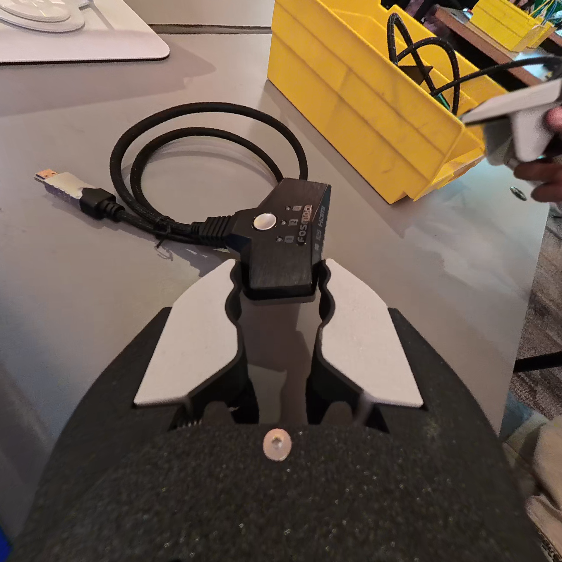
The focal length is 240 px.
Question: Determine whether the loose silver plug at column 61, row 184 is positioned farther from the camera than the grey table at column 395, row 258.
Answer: no

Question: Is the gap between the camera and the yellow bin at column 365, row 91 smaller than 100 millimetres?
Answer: no

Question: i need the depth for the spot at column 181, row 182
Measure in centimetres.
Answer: 21.4

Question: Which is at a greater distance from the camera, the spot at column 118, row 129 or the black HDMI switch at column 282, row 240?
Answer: spot at column 118, row 129

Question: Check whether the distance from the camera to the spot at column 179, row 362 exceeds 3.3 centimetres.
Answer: yes

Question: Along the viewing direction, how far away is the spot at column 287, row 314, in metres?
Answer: 0.186

